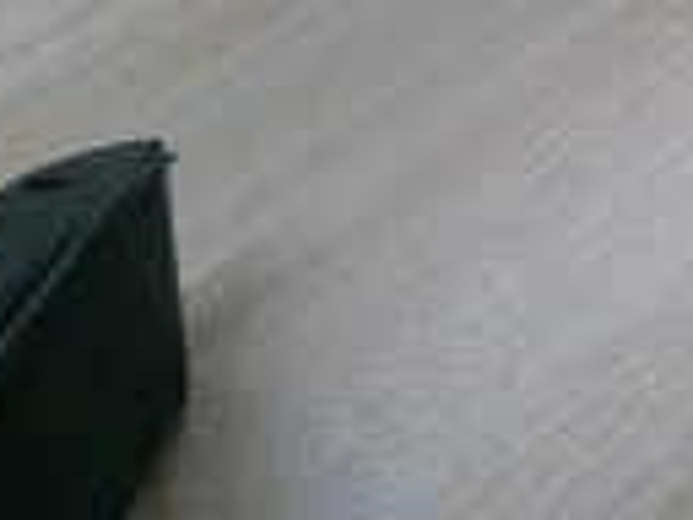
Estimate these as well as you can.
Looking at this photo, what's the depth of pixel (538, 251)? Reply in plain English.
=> The depth is 108 mm.
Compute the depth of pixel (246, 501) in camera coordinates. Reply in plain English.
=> It's about 103 mm away.
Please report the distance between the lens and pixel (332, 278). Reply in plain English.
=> Approximately 110 mm.
